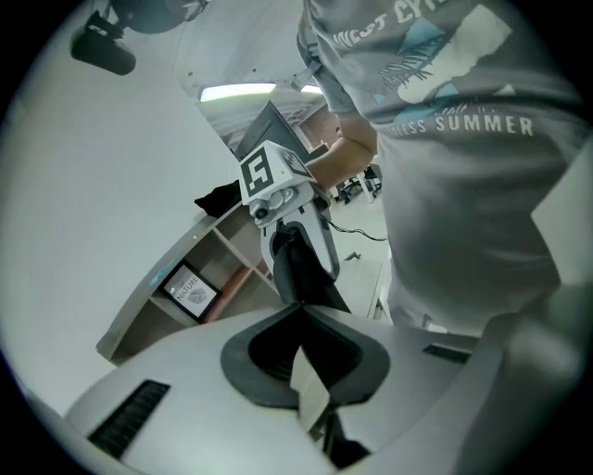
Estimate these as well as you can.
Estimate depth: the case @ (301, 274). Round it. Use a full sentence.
The case @ (301, 274) appears at a camera distance of 14 cm.
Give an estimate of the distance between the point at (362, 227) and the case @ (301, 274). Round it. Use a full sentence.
Taking depth into account, the point at (362, 227) and the case @ (301, 274) are 212 cm apart.
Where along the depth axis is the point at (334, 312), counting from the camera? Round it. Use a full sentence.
The point at (334, 312) has a depth from the camera of 10 cm.
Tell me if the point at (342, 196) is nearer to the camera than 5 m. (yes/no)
yes
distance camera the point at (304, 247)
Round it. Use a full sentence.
From where the picture was taken, the point at (304, 247) is about 17 cm away.
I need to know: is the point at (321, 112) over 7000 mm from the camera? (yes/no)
no
